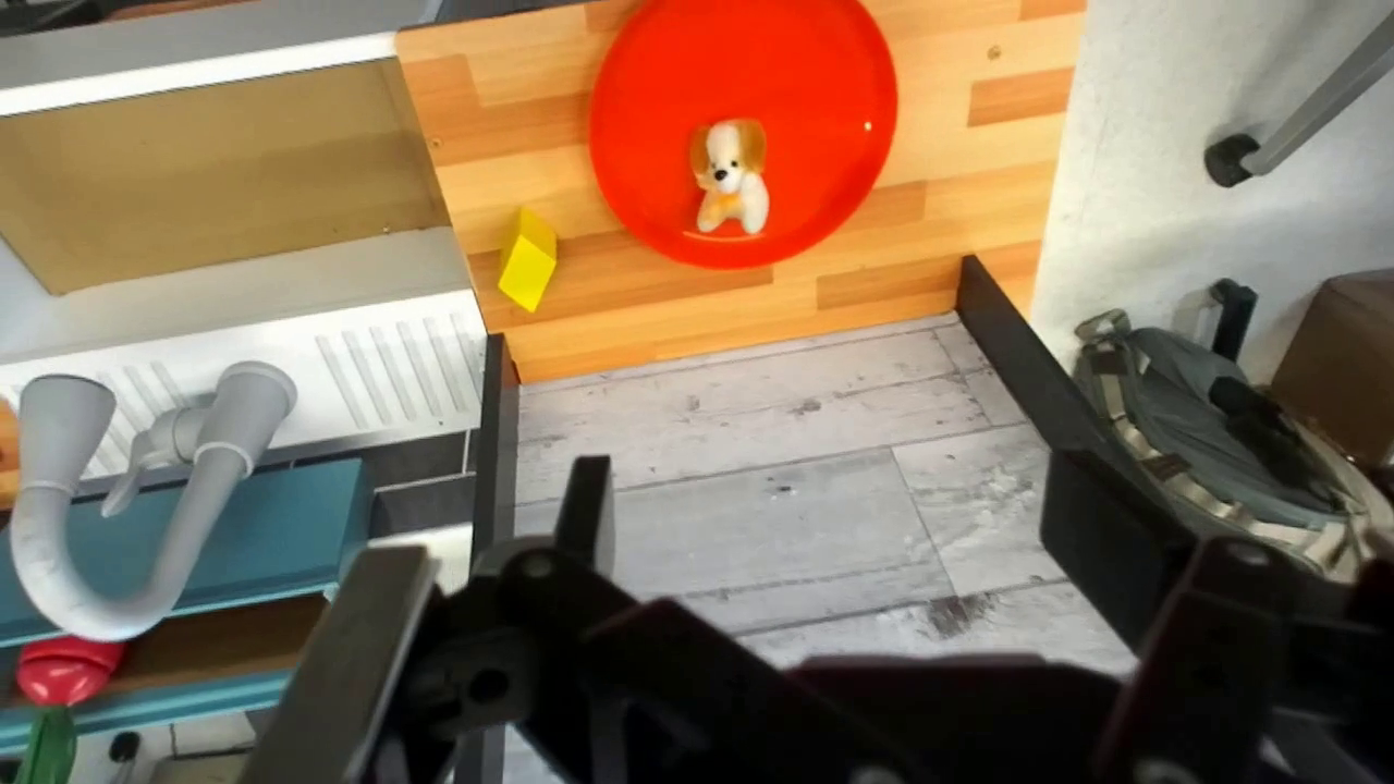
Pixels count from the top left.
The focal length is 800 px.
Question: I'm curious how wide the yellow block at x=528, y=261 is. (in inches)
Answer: 1.2 inches

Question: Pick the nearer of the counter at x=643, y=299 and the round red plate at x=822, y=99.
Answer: The round red plate

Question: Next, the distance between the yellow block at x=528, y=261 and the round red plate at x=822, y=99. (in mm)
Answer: 202 millimeters

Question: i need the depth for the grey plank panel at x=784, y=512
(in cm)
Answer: 46.2 centimeters

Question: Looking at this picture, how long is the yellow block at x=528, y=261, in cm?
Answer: 5.6 centimeters

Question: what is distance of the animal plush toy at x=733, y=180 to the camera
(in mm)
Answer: 452 millimeters

